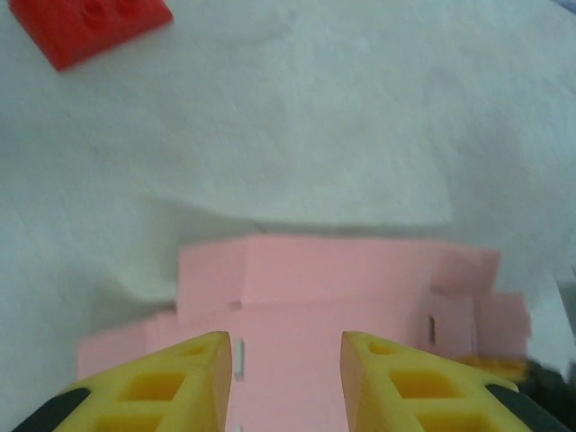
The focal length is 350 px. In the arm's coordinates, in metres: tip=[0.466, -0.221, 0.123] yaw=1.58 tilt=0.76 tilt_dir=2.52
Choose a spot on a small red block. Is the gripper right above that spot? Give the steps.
Small red block: pixel (70, 31)
Spot straight below the gripper: (189, 310)
Error right in the picture ≈ -0.060 m
Error up in the picture ≈ 0.122 m
Picture right, in the arm's axes = (cos(yaw), sin(yaw)) = (cos(1.58), sin(1.58)) = (-0.009, 1.000)
Picture up, in the arm's axes = (-sin(yaw), cos(yaw)) = (-1.000, -0.009)
Move = error right × picture right + error up × picture up = -0.060 × (-0.009, 1.000) + 0.122 × (-1.000, -0.009) = (-0.121, -0.061) m
Goal = tip + move = (0.466, -0.221) + (-0.121, -0.061) = (0.345, -0.282) m
Length of the move = √((-0.121)² + (-0.061)²) = 0.136 m
Lined up (within 0.02 m)? 0.136 ≥ 0.02, so no
